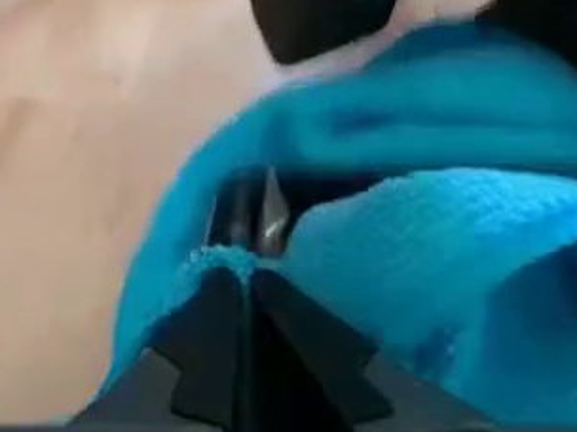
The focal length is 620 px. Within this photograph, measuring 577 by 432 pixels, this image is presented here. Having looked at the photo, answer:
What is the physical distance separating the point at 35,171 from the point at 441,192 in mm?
112

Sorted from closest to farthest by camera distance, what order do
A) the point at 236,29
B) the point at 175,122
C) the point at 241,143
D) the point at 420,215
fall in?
1. the point at 420,215
2. the point at 241,143
3. the point at 175,122
4. the point at 236,29

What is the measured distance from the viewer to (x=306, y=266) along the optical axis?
103 millimetres

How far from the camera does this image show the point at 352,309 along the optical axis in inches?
3.82

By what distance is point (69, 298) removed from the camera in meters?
0.134

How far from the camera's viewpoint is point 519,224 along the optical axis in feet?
0.316

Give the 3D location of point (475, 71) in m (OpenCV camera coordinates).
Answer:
(0.045, -0.035, 0.157)

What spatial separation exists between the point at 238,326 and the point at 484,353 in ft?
0.156

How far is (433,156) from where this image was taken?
14.8 cm

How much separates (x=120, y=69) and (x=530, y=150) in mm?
124

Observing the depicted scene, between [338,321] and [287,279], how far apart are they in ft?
0.067

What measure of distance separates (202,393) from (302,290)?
0.130 feet

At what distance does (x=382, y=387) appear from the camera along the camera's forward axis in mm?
68

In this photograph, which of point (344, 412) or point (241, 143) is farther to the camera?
point (241, 143)

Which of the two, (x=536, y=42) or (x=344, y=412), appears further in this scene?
(x=536, y=42)

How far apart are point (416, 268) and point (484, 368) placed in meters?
0.025

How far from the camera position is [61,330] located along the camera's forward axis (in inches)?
5.02

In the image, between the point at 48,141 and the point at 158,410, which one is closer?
the point at 158,410

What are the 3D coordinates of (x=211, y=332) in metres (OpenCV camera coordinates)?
(-0.010, 0.015, 0.079)

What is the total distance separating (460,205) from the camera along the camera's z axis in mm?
99

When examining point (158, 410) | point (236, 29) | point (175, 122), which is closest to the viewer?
point (158, 410)

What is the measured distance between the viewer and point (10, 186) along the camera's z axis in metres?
0.158

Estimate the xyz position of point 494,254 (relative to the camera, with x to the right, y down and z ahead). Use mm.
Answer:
(29, 6, 95)
